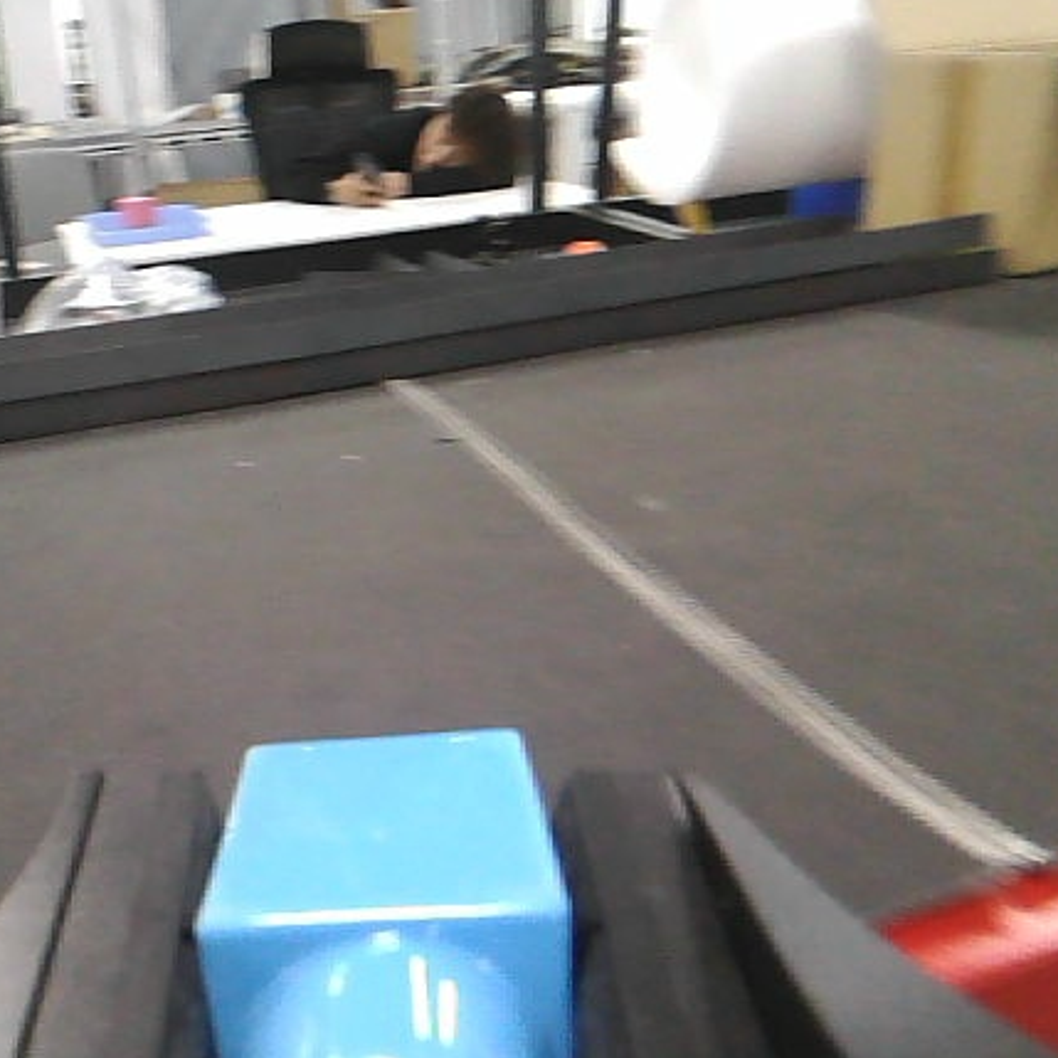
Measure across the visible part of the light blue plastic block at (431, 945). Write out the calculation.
Real size ~ 2.8 cm
Opposite edges: (198, 945), (573, 945)
Apparent size = 573 - 198 = 375 px
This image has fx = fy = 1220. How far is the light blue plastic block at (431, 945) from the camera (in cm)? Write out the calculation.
Depth = focal length * real size / apparent size = 1220 * 2.8 / 375 = 9.1 cm
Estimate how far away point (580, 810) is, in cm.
10.4
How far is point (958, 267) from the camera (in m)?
1.425
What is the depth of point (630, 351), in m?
1.272
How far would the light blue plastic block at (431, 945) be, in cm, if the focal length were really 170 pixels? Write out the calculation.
Depth = focal length * real size / apparent size = 170 * 2.8 / 375 = 1.3 cm
